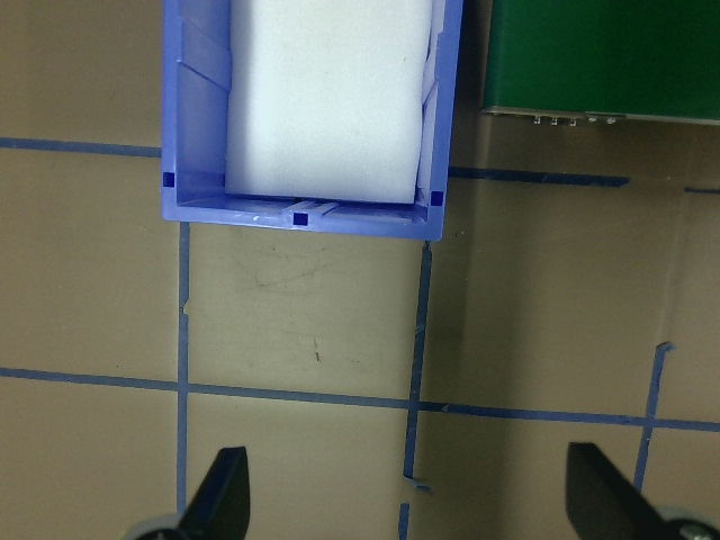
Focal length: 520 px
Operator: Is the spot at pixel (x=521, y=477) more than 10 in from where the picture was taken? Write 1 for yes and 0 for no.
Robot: 1
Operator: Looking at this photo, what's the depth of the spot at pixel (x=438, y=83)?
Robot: 14.3 in
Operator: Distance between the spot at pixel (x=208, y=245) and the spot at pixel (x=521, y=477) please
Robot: 15.9 in
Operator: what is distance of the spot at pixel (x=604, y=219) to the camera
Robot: 19.5 in
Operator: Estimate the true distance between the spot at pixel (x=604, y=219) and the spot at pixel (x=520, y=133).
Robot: 4.6 in
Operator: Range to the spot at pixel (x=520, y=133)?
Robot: 19.0 in
